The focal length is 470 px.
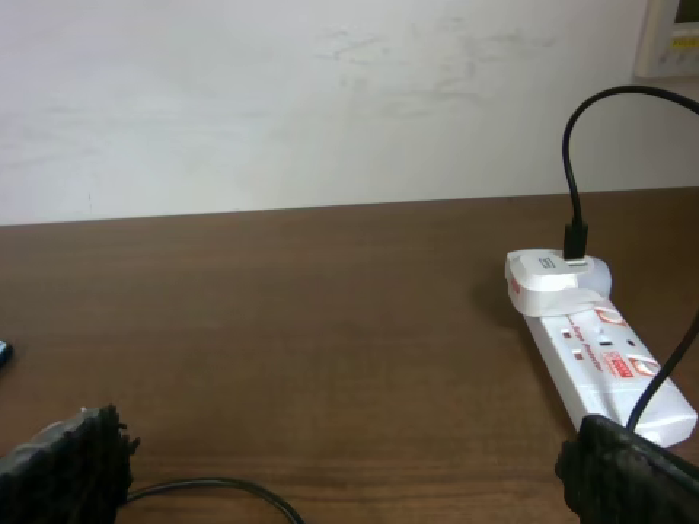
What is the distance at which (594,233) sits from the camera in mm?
518

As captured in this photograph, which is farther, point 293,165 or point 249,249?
point 293,165

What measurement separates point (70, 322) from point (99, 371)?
91 millimetres

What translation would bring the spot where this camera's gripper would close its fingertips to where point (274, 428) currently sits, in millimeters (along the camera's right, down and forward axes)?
(-50, 76, 218)

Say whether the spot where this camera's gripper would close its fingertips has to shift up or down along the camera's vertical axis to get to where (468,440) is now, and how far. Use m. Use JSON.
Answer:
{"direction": "down", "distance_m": 0.077}

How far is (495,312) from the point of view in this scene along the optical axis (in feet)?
1.339

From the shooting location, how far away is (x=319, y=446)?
0.297 m

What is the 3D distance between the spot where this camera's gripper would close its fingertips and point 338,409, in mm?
238

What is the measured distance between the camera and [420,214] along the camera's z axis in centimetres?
58.8

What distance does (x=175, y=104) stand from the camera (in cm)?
56.4

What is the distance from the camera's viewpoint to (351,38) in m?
0.528

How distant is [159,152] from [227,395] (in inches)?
14.77

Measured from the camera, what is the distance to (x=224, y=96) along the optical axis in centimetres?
56.0

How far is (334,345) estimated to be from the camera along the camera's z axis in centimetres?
38.3

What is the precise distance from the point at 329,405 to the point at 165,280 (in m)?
0.255

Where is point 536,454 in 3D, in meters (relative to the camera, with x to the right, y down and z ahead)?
(0.112, 0.116, 0.283)

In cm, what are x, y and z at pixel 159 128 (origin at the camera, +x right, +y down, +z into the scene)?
(-23.3, -16.4, 57.8)

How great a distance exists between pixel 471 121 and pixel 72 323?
48.4 centimetres

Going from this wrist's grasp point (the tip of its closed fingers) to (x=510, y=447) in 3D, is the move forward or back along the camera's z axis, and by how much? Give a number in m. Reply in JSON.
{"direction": "forward", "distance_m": 0.193}

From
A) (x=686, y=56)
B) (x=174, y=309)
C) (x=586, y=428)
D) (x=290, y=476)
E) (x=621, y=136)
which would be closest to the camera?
(x=586, y=428)

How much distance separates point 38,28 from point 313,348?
48.1cm

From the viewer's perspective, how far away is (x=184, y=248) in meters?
0.552

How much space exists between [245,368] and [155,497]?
0.111 meters

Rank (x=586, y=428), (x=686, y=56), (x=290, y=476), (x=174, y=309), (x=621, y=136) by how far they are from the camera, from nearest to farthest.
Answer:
1. (x=586, y=428)
2. (x=290, y=476)
3. (x=174, y=309)
4. (x=686, y=56)
5. (x=621, y=136)

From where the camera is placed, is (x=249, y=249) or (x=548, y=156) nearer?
(x=249, y=249)

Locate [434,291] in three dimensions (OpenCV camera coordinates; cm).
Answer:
(7.9, 2.8, 44.1)
